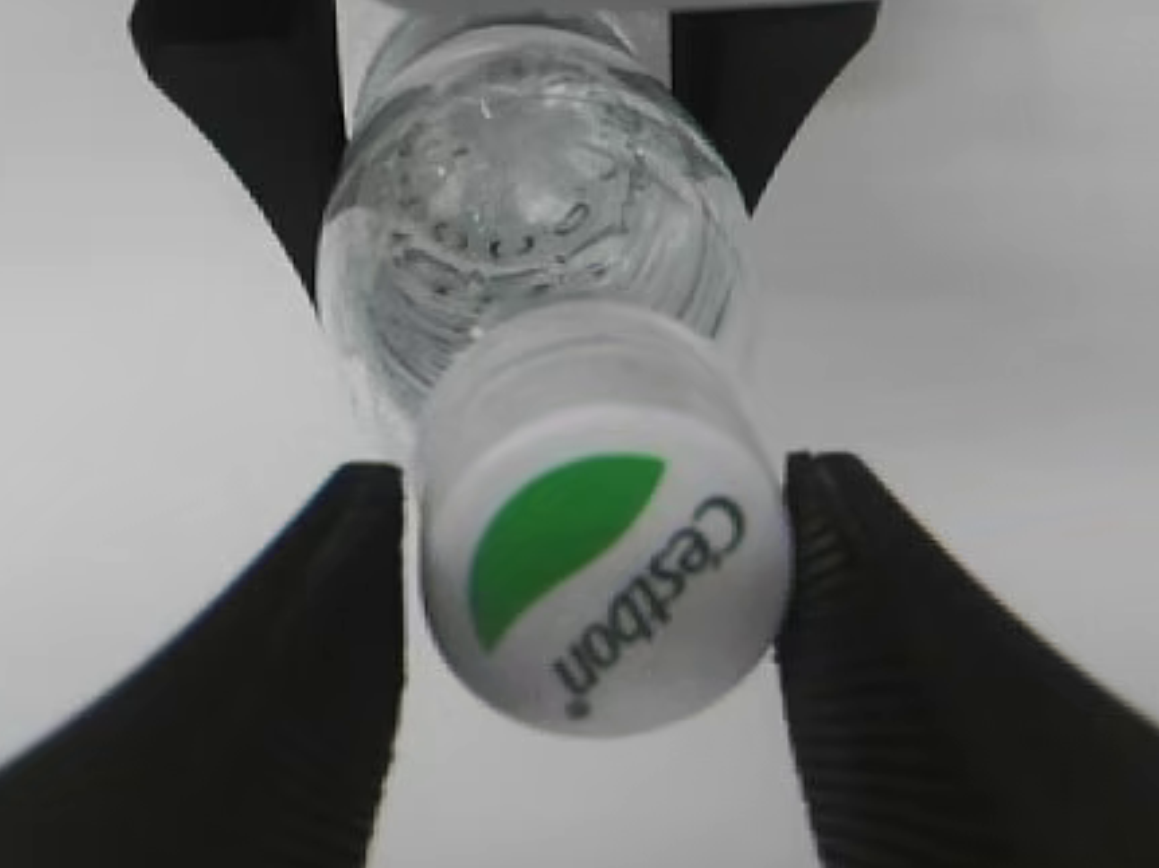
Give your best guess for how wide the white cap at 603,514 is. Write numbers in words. three centimetres
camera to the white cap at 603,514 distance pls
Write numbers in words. ten centimetres
